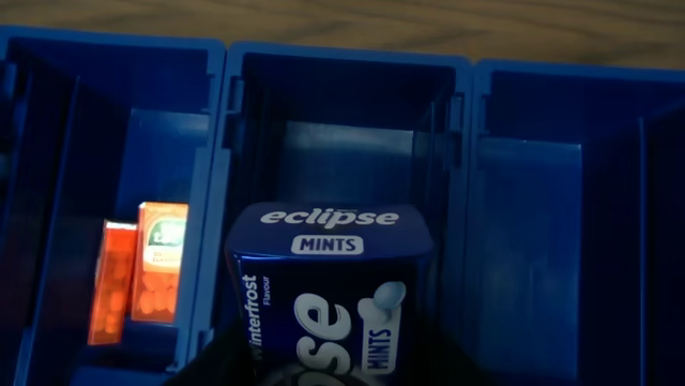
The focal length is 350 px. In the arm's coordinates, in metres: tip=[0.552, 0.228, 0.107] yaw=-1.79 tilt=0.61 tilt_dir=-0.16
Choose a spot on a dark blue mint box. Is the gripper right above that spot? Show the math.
Dark blue mint box: at (325, 290)
Spot straight below the gripper: (341, 304)
Error right in the image ≈ -0.001 m
Error up in the image ≈ 0.011 m
Image right, in the arm's axes = (cos(yaw), sin(yaw)) = (cos(-1.79), sin(-1.79)) = (-0.217, -0.976)
Image up, in the arm's axes = (-sin(yaw), cos(yaw)) = (0.976, -0.217)
Move = error right × image right + error up × image up = -0.001 × (-0.217, -0.976) + 0.011 × (0.976, -0.217) = (0.011, -0.001) m
Target = tip + move = (0.552, 0.228) + (0.011, -0.001) = (0.563, 0.227) m
Length of the move = √(0.011² + (-0.001)²) = 0.011 m
Lined up (within 0.02 m)? 0.011 < 0.02, so yes
